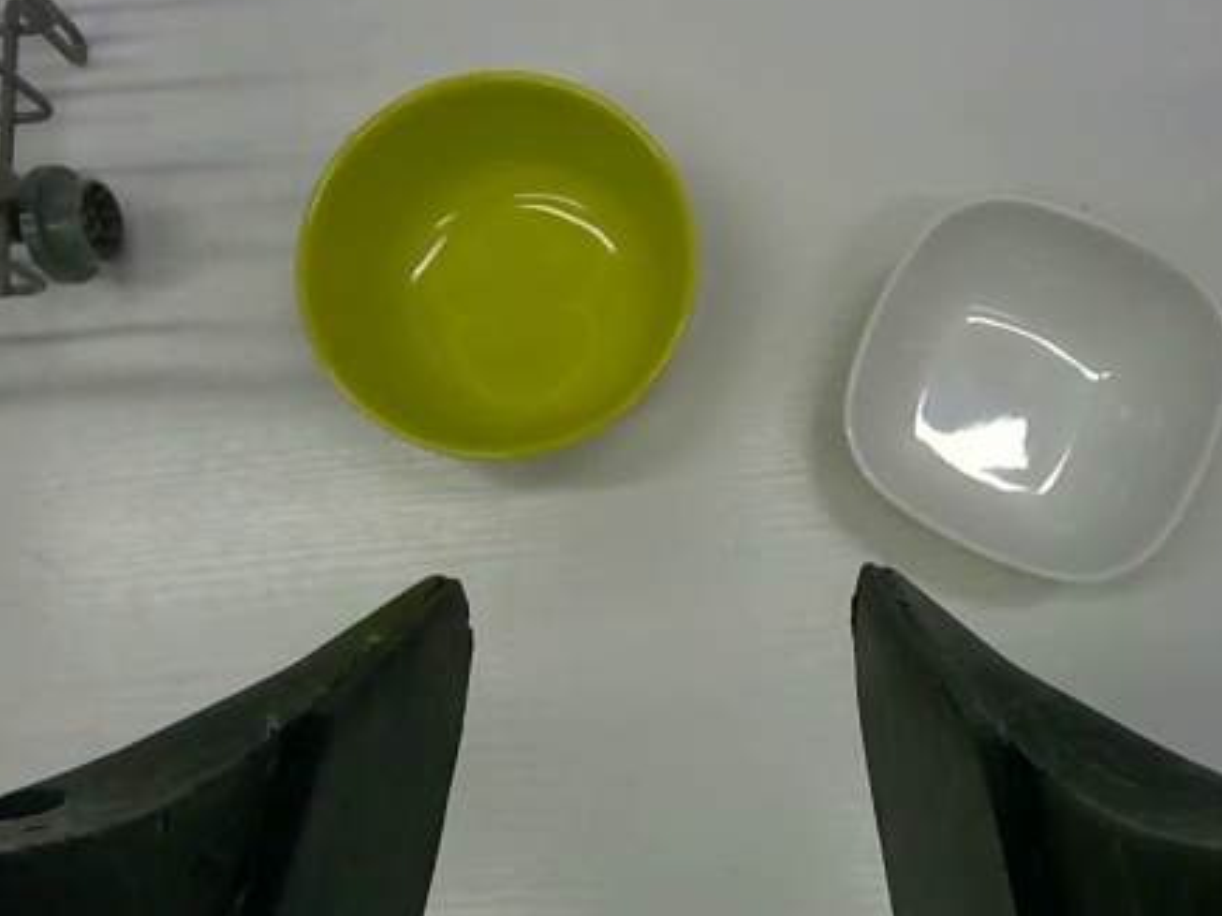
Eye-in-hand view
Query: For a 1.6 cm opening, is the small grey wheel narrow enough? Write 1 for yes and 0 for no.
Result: 0
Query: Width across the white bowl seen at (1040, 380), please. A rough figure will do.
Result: roughly 11 cm
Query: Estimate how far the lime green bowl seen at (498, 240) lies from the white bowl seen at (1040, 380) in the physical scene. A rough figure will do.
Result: roughly 18 cm
